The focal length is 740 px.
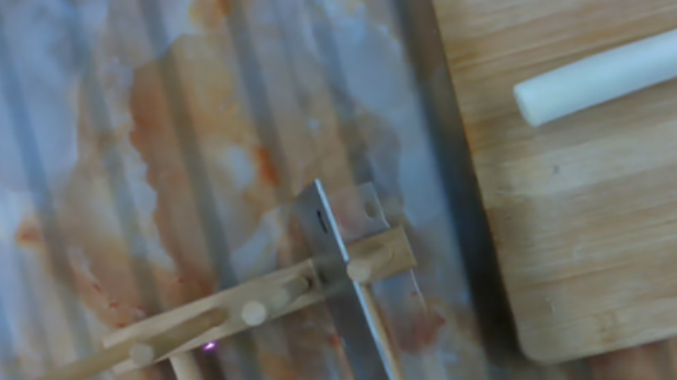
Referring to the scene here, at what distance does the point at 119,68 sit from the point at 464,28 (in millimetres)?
175

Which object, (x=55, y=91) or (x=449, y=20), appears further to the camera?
(x=55, y=91)

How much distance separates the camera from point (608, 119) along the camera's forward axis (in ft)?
1.115

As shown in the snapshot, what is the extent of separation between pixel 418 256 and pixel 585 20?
13.8 cm

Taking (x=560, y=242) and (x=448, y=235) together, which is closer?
(x=560, y=242)

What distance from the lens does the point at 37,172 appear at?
0.402 metres

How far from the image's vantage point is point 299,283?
35.8cm

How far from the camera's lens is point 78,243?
15.72 inches

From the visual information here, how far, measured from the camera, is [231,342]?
0.385m

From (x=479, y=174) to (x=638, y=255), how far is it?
0.275 ft

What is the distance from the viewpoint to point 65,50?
39.9cm

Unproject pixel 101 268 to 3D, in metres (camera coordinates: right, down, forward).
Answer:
(-0.121, 0.041, 0.397)

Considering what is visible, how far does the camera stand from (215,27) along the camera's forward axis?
387 millimetres

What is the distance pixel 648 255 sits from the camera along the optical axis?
338mm

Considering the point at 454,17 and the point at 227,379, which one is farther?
the point at 227,379

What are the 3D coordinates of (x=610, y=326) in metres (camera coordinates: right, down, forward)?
(0.128, 0.064, 0.341)

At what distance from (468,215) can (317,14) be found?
125 mm

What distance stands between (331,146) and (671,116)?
0.538 ft

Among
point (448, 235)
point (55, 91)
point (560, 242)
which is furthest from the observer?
point (55, 91)

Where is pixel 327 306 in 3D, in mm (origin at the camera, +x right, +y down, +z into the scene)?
(-5, 59, 376)

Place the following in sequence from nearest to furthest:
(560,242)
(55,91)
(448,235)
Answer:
(560,242), (448,235), (55,91)

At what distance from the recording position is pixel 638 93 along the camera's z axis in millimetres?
337

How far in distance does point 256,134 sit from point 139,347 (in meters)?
0.135
